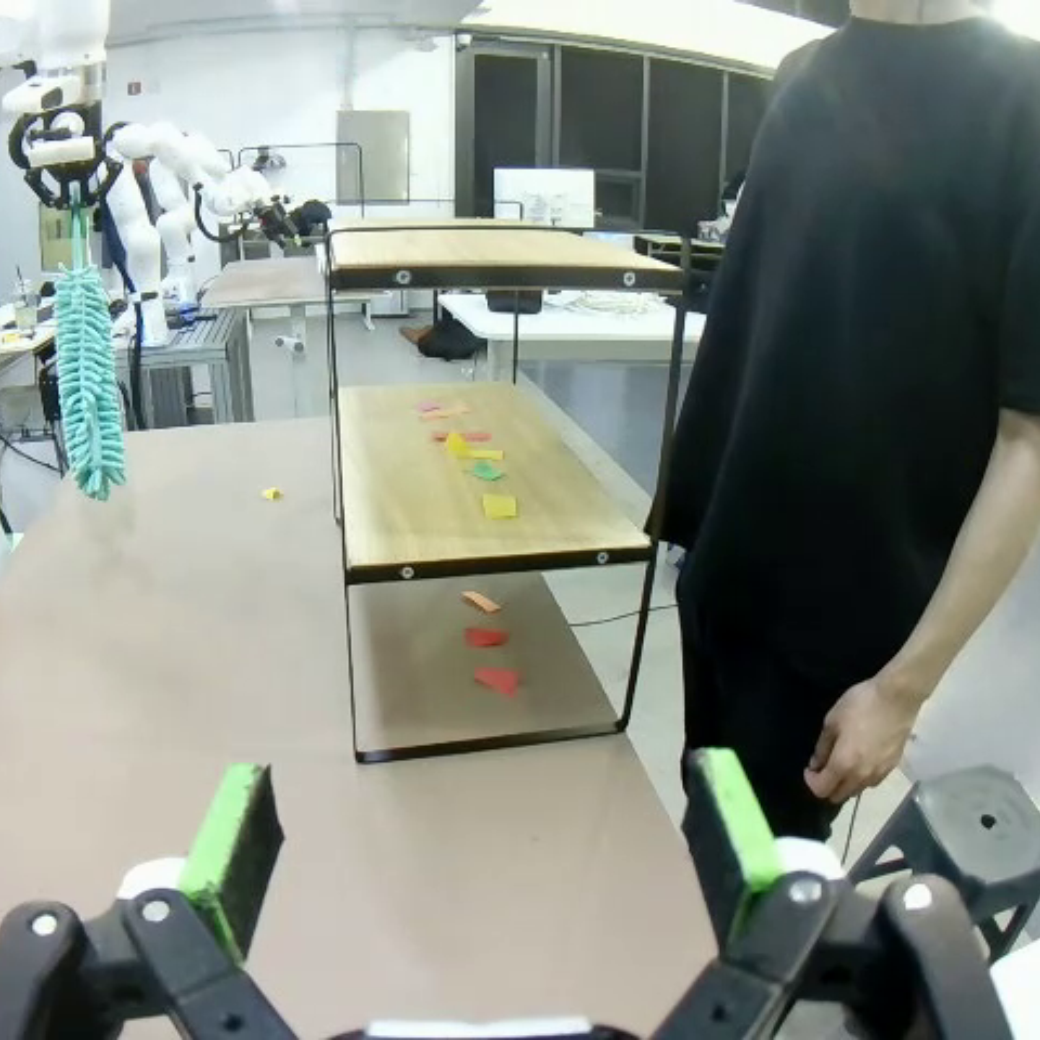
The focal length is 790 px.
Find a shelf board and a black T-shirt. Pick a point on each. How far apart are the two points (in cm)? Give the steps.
Shelf board: at (412, 499), depth ≈ 57.5 cm
Black T-shirt: at (913, 287), depth ≈ 46.5 cm
Offset across the image ≈ 38.4 cm
Depth offset = 57.5 - 46.5 = 11.0 cm
Straight-line distance = √(offset across the image² + depth offset²) = √(38.4² + 11.0²) = 39.9 cm
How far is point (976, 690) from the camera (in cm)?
185.5
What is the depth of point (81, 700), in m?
0.625
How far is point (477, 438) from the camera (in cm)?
66.9
